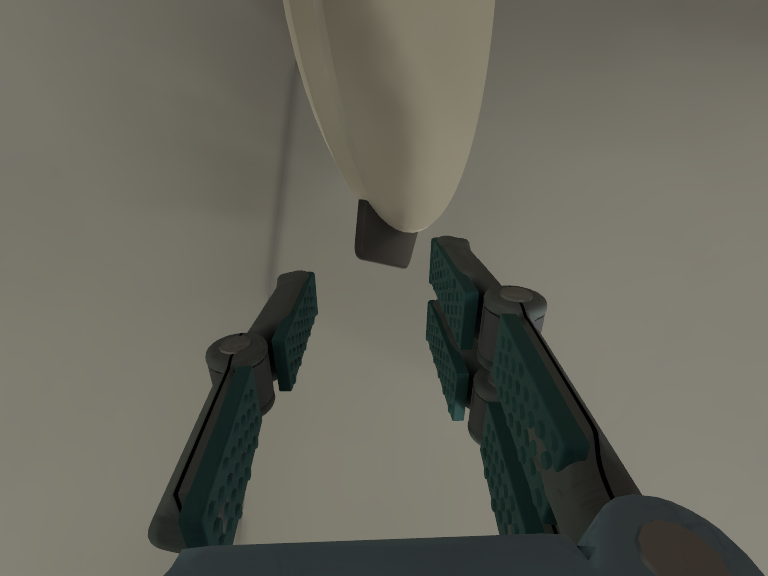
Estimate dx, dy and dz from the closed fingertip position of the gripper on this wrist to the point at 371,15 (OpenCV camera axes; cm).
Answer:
(-0.1, -10.5, 0.1)

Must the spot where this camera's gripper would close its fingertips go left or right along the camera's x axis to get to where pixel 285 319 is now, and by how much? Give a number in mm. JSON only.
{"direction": "left", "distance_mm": 25}

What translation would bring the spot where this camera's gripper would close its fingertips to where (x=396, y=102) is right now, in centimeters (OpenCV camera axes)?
(0.9, -9.0, 3.2)

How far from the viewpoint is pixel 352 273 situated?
641mm

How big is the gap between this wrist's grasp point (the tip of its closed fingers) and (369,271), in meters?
0.50

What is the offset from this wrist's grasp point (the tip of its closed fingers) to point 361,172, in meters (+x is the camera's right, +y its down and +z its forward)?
(-0.005, -0.055, 0.018)

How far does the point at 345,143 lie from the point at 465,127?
6.75 inches

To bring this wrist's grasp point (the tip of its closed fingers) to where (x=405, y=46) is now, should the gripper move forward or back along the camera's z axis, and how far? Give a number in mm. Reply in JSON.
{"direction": "forward", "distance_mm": 30}

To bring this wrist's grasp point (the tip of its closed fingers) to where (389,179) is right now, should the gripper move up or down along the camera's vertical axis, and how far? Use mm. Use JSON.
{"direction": "up", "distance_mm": 59}

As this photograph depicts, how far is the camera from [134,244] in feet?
1.53

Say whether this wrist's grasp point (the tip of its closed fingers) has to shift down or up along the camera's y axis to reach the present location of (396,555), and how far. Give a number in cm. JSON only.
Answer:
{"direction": "down", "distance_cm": 1.9}

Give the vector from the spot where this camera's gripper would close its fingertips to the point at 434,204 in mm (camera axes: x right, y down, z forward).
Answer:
(37, -63, 112)

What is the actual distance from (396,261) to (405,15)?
0.11 metres

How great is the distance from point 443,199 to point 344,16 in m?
0.15

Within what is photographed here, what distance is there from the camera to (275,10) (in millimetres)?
636

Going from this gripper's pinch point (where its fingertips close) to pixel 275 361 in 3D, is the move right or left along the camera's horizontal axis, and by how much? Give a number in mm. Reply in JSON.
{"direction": "left", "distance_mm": 26}

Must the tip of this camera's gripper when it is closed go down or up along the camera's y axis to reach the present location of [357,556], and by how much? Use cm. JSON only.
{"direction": "down", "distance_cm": 1.9}

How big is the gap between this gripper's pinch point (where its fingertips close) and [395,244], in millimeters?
81

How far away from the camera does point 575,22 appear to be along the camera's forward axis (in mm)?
518

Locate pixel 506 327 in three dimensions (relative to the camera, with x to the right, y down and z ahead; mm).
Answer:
(26, 9, 80)
